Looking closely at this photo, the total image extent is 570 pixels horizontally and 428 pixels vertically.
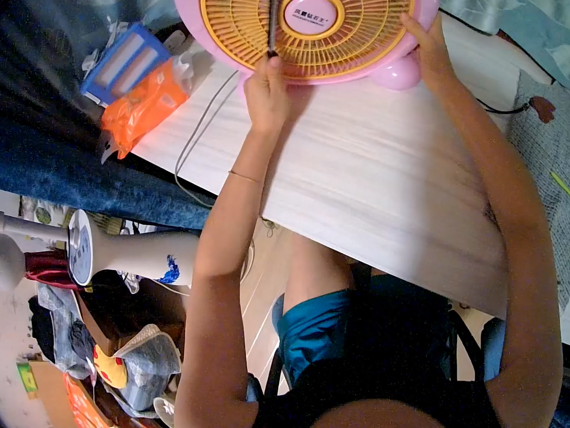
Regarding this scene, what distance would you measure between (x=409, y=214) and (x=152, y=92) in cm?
53.2

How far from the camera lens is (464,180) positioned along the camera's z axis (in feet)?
0.832

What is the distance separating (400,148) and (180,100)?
451 millimetres

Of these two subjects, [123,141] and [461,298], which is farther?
[123,141]

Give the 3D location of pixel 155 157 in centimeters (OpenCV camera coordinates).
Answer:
(-31.6, -13.5, 50.0)

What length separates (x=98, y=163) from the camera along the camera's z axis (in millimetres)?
507

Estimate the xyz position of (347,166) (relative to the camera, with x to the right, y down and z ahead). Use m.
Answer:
(0.087, -0.067, 0.317)

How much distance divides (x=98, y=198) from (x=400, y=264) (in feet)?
2.505

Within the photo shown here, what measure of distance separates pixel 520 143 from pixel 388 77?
0.810 ft

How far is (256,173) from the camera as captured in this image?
1.023 ft

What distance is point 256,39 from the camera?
25.1 cm

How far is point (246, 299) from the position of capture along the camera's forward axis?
1216 mm

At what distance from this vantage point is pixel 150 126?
1.491 feet

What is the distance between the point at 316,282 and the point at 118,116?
24.93 inches

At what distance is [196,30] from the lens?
0.772 ft

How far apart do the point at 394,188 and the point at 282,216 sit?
159 millimetres

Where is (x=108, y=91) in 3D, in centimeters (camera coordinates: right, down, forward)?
(-48.4, -32.5, 43.9)

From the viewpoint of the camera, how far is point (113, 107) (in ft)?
1.438

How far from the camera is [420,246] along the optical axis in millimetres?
264
